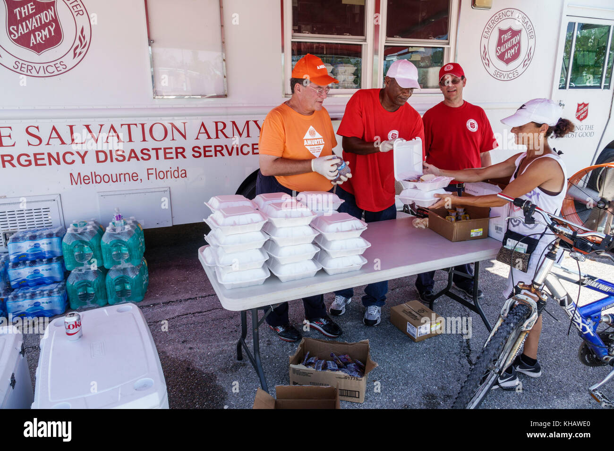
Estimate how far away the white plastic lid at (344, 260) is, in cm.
205.9
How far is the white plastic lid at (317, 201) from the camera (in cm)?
220.7
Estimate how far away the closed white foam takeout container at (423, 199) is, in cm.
246.7
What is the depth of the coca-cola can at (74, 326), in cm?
168.7
